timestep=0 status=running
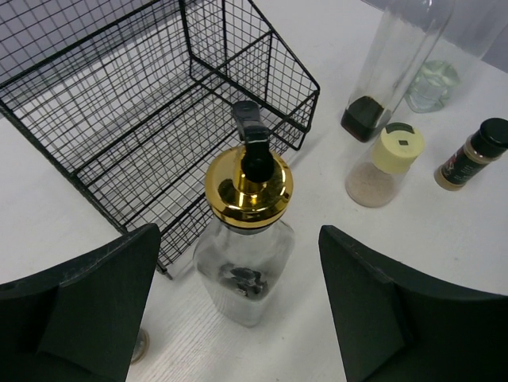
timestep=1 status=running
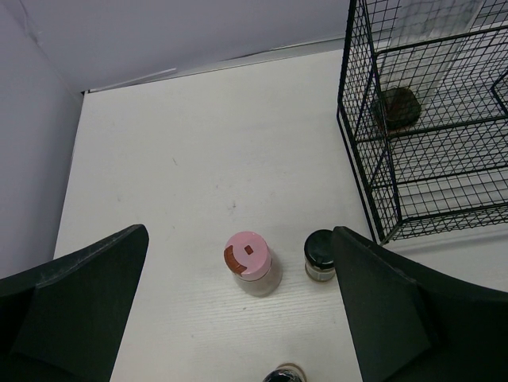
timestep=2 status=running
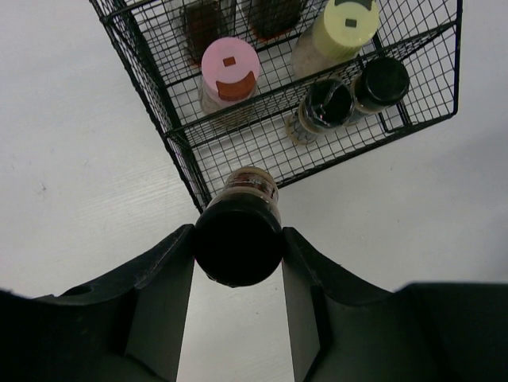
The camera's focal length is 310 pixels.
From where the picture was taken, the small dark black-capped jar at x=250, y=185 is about seventeen centimetres away.
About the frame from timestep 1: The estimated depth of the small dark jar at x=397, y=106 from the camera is forty-one centimetres.
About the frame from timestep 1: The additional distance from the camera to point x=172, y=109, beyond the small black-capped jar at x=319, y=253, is twenty-five centimetres.
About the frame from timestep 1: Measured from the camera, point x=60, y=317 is eight centimetres away.
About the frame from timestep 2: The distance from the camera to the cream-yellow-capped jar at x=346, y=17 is twenty-five centimetres.
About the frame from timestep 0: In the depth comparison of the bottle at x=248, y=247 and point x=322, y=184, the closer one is the bottle at x=248, y=247.
